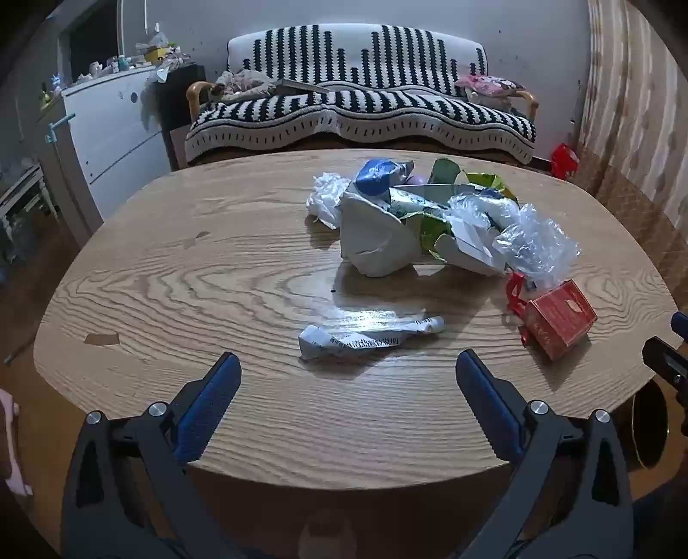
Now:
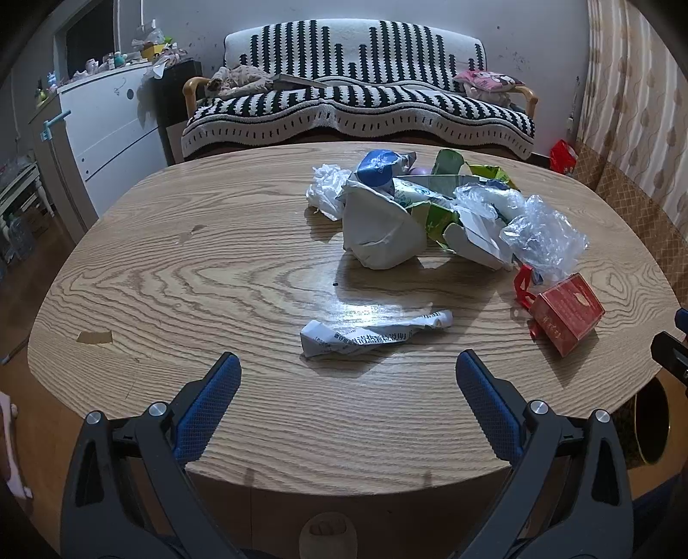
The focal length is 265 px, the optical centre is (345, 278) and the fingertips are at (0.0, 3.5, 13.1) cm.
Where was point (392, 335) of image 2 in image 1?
[385, 340]
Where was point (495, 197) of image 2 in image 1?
[488, 206]
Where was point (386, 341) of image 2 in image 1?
[379, 345]
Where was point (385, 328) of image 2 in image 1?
[379, 333]
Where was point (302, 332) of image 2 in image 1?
[300, 336]
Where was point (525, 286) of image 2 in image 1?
[517, 292]
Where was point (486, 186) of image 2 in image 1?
[480, 195]
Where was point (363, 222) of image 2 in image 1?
[359, 232]
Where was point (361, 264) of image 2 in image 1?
[358, 271]
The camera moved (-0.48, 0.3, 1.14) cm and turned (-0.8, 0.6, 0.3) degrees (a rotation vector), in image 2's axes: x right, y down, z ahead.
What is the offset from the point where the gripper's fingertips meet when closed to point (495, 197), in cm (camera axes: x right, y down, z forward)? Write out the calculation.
Same point in image 1: (488, 206)
Lens distortion: too large to triangulate
Depth by eye ≈ 21.8 cm
Right of the camera ≈ 14.5 cm
Down from the camera ≈ -7.9 cm
From the fingertips = (right, down, depth) − fingertips = (14.5, -7.9, 21.8) − (0.0, 3.5, 13.1) = (14.5, -11.4, 8.7) cm
Between the fingers? no
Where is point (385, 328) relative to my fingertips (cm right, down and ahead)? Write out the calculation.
Same point in image 1: (379, 333)
Lens distortion: small
With the camera's turn undone = (379, 333) rotated by (0.8, -0.6, -0.3) degrees = (376, 329)
Parallax in x = 376 − 385 = -9 px, too small to triangulate
Depth by eye ≈ 17.9 cm
Right of the camera ≈ 2.8 cm
Down from the camera ≈ 3.5 cm
From the fingertips = (right, down, depth) − fingertips = (2.8, 3.5, 17.9) − (0.0, 3.5, 13.1) = (2.8, 0.0, 4.8) cm
Between the fingers? no
